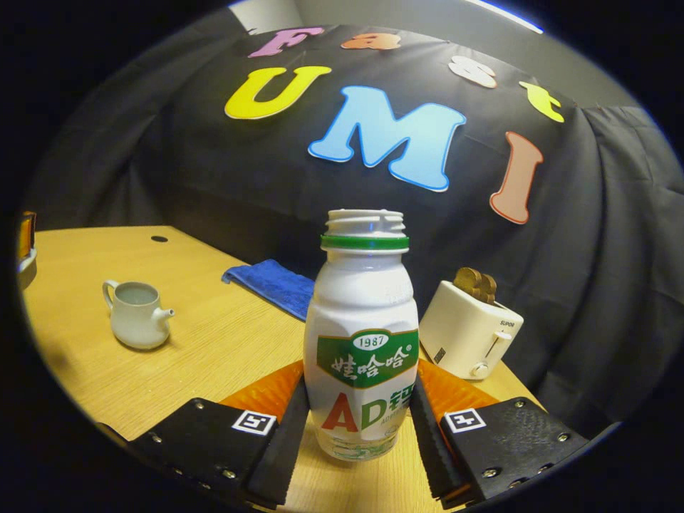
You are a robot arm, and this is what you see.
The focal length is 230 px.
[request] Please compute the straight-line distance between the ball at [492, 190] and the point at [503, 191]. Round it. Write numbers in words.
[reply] Not in this picture.
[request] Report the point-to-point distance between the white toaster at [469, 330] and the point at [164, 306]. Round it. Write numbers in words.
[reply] Fifty centimetres.
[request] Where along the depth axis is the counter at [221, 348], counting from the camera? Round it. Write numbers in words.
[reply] Twenty-six centimetres.
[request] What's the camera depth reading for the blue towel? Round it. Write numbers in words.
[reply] Forty-eight centimetres.
